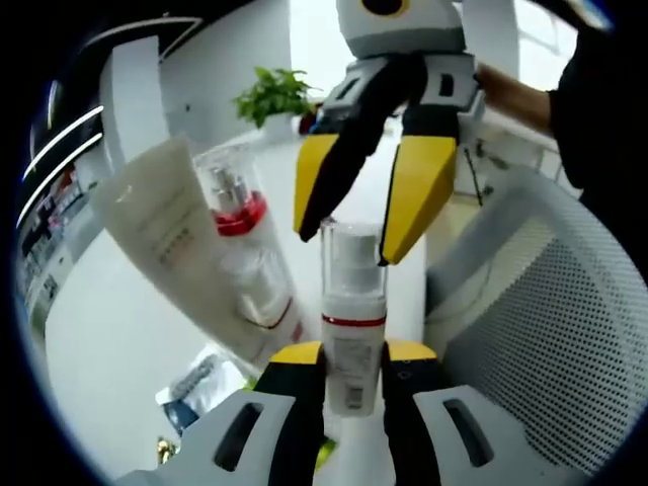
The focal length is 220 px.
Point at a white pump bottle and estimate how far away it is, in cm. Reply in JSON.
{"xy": [353, 334], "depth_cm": 8.7}
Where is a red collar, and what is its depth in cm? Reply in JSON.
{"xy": [238, 218], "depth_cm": 11.5}
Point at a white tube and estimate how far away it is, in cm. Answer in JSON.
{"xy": [167, 233], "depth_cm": 7.1}
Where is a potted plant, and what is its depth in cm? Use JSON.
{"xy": [273, 93], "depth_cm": 67.5}
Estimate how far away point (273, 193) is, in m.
0.421
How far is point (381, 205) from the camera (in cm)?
35.9
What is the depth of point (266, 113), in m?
0.687
